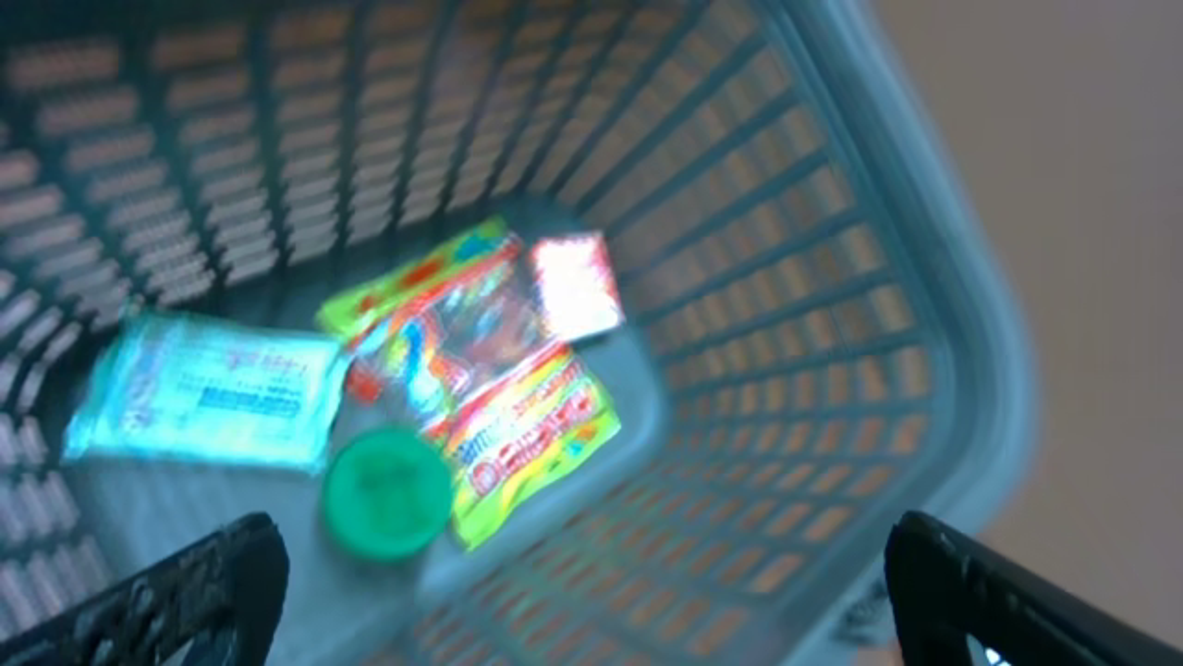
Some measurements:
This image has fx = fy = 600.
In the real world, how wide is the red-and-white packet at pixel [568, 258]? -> It's about 59 mm across.
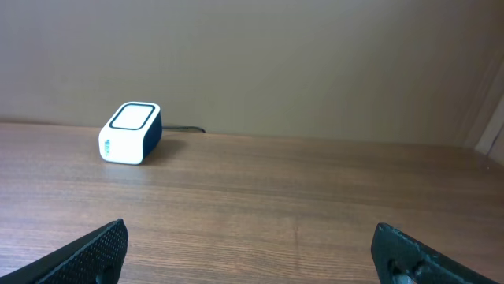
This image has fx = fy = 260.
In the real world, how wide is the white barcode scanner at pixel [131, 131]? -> It's about 116 mm across.
